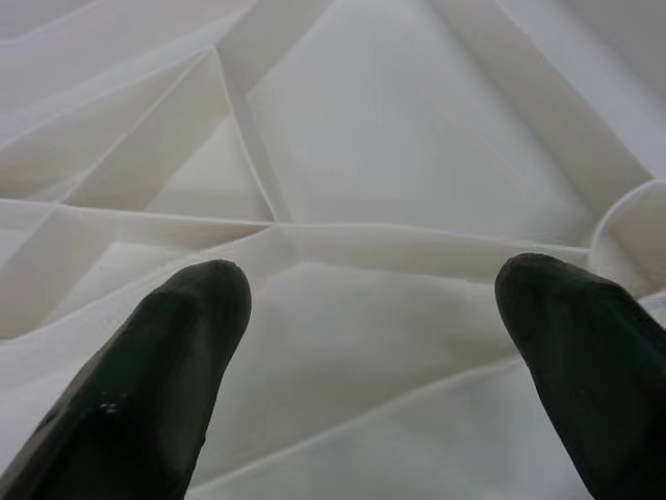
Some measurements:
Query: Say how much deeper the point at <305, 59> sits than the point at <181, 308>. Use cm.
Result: 11.3 cm
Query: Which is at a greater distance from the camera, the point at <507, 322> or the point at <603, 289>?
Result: the point at <507, 322>
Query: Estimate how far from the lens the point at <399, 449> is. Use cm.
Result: 10.4 cm
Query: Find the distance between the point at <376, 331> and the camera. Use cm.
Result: 12.2 cm
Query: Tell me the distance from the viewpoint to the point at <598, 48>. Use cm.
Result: 13.8 cm
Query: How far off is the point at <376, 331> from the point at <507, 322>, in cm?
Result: 3.8 cm
